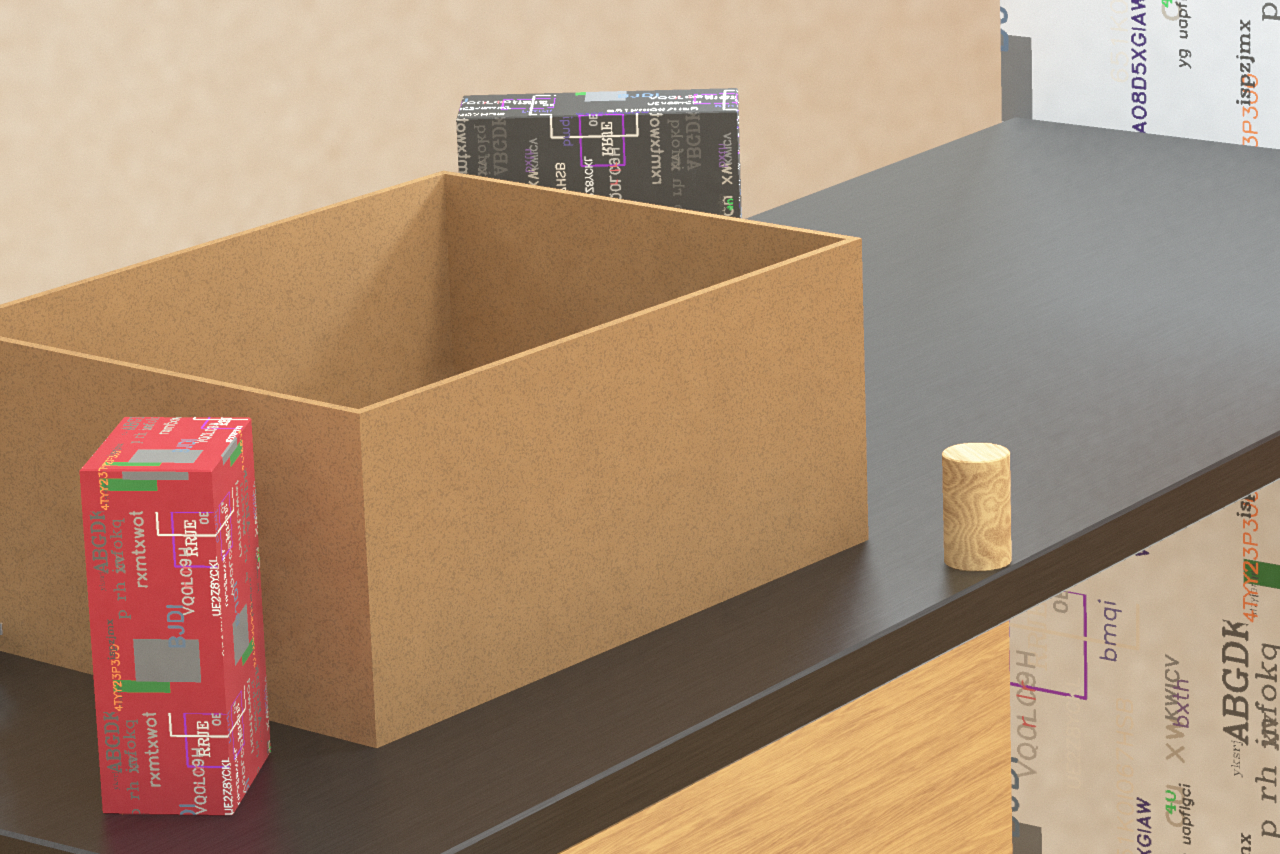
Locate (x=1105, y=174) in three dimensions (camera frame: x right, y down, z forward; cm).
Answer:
(32.8, -17.8, 354.1)

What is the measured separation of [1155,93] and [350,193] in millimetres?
3008

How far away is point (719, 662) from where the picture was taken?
2557 mm

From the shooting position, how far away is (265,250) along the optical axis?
276.9cm

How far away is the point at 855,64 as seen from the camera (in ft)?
22.877

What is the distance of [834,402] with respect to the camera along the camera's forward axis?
2702 millimetres

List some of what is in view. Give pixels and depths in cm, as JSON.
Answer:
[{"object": "cylinder", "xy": [976, 507], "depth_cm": 267.5}]

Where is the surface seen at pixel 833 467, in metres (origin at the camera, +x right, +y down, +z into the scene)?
(0.104, 0.022, 2.711)

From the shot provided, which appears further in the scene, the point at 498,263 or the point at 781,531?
the point at 498,263

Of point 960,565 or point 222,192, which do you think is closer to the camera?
point 960,565

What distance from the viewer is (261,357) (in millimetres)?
2780

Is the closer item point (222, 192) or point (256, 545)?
point (256, 545)

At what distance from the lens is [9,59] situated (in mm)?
6238

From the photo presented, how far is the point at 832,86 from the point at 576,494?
14.617 feet

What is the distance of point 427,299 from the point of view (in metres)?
2.881

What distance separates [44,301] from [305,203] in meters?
3.889

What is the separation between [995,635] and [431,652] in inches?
112.89

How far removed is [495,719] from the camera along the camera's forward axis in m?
2.486
